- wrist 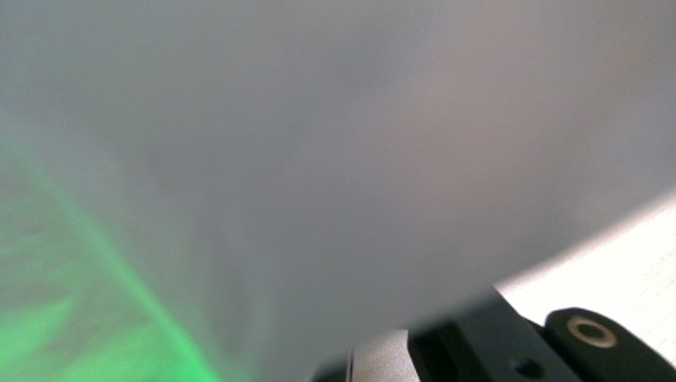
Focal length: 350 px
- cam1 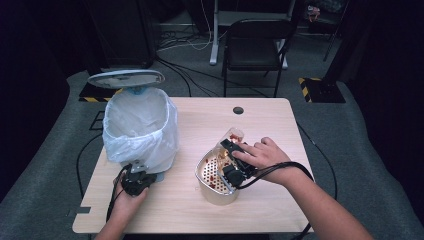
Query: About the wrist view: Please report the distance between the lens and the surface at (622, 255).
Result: Roughly 10.1 cm.
